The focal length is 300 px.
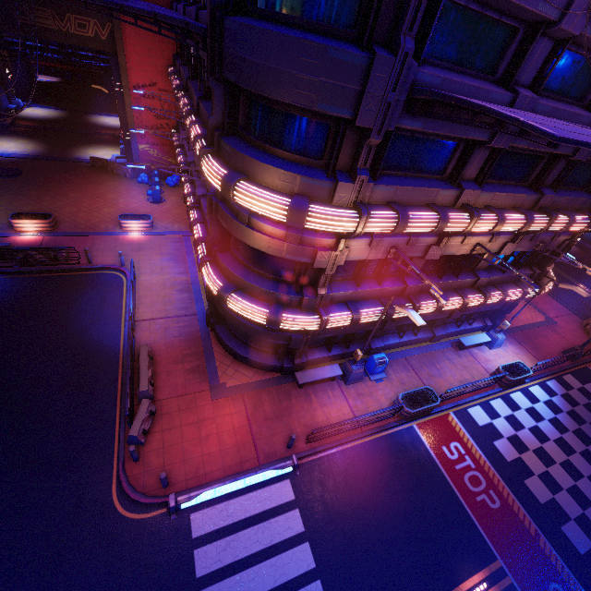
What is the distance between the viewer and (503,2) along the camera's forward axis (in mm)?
7336

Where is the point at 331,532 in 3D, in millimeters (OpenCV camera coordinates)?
(1349, 8761, 10930)

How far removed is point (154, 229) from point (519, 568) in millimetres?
27276

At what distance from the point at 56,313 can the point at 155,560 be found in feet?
41.5

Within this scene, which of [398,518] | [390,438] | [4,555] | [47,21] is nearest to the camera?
[4,555]

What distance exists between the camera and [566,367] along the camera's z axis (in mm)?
20234

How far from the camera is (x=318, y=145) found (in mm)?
8898

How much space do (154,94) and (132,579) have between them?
30633 mm

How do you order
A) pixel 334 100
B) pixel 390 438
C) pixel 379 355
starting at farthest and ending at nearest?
pixel 379 355 → pixel 390 438 → pixel 334 100

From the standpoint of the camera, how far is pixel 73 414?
12.1 meters

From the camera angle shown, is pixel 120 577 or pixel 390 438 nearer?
pixel 120 577

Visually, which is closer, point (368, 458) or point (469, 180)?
point (469, 180)

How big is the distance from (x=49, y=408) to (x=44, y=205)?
1750 centimetres

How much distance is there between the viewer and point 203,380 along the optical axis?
14.2m

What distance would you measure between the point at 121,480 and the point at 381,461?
34.4ft

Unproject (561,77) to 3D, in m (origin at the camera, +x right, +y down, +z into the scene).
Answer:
(9.06, -7.43, 10.05)

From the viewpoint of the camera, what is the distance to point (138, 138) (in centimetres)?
2630

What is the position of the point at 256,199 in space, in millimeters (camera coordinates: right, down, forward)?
(-1186, -2916, 8930)

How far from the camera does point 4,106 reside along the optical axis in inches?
1353

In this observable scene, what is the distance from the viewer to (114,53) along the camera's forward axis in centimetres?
2347

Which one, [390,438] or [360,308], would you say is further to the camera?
[390,438]

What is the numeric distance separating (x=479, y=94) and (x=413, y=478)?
14.5m

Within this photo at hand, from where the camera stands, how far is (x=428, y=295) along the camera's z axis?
49.1 feet
